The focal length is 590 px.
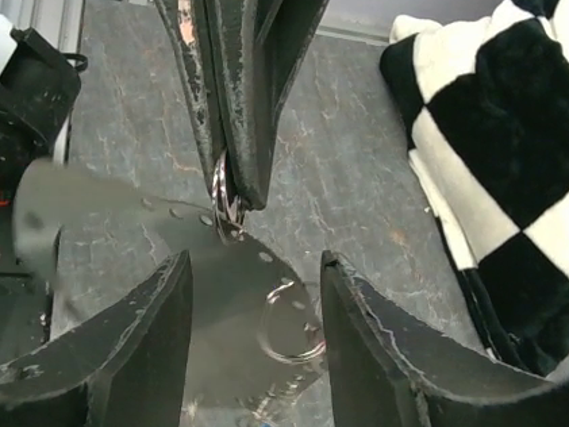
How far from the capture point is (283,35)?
165 mm

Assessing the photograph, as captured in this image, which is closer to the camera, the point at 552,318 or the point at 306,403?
the point at 306,403

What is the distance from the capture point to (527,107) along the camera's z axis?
538 millimetres

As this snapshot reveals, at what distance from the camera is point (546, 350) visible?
1.938ft

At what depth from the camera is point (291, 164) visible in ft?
2.008

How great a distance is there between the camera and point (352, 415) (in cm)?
9.9

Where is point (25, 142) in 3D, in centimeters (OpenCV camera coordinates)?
(-18.2, -5.0, 40.1)

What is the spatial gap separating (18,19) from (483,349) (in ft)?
1.876

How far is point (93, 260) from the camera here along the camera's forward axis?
1.640 ft

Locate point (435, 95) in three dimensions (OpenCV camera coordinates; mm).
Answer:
(152, -120, 592)

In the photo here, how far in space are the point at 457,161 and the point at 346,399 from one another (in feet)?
1.673

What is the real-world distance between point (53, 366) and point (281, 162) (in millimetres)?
536

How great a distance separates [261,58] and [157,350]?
0.253 feet

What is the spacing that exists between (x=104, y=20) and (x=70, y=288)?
302 millimetres

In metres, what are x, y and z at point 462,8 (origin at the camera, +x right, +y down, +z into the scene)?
(0.242, -0.279, 0.795)

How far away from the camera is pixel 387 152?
66.1 cm

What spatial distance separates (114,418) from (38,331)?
43.3 cm

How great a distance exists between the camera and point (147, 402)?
3.52 inches

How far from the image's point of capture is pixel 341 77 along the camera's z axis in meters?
0.690

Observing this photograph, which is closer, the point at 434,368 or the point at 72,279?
the point at 434,368

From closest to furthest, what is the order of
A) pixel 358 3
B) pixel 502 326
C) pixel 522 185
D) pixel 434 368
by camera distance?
1. pixel 434 368
2. pixel 522 185
3. pixel 502 326
4. pixel 358 3

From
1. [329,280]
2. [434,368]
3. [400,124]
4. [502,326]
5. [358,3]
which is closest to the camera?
[434,368]

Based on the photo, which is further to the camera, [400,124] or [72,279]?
[400,124]
